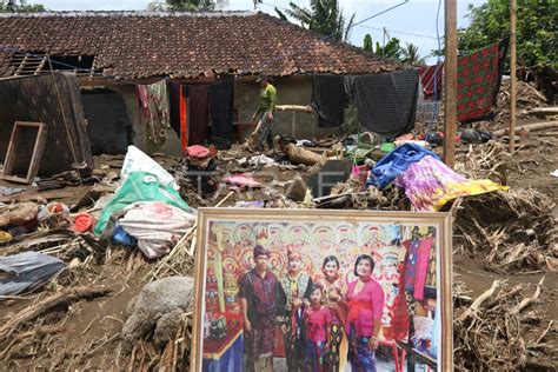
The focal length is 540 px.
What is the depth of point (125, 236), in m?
4.773
